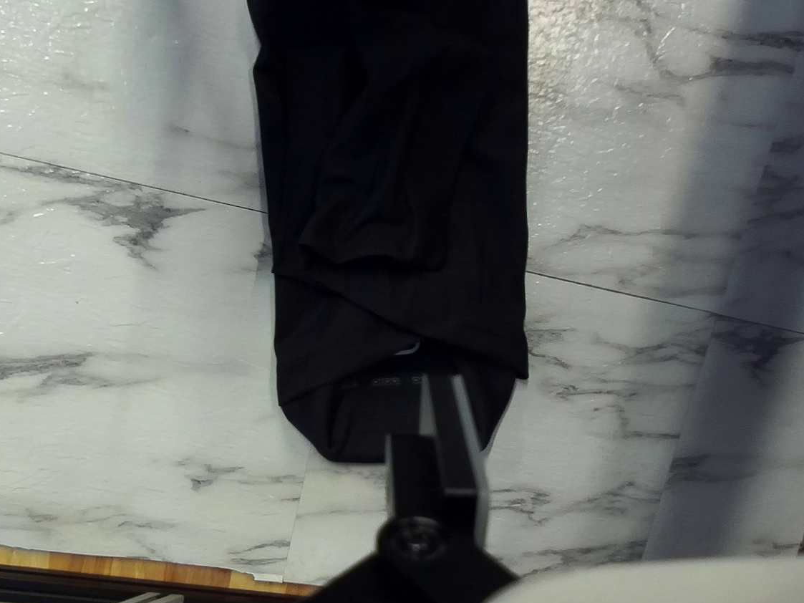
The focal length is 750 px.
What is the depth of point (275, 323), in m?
0.545
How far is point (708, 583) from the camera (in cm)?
7.8
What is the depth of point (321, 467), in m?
0.582
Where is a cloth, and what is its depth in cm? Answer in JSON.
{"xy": [389, 76], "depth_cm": 47.8}
